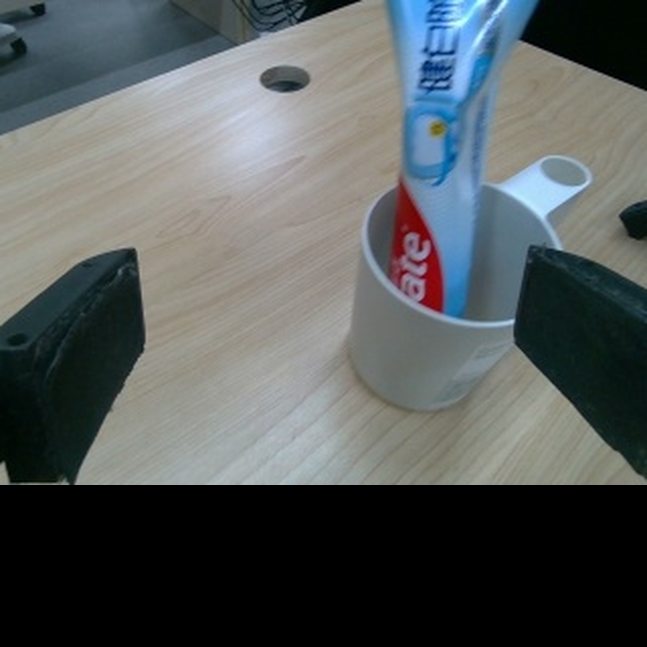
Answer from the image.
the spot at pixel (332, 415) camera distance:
224 mm
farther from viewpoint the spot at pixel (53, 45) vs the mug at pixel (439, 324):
the spot at pixel (53, 45)
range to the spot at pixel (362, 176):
342 mm
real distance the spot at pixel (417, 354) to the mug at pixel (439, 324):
27 mm
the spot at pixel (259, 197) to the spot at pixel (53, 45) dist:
1821 mm
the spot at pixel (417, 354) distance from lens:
188 mm
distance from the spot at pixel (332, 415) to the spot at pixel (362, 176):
184 mm
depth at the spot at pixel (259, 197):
322 mm
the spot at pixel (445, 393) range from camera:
216 mm
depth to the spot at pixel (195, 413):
219 mm
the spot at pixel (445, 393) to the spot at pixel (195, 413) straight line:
125 mm
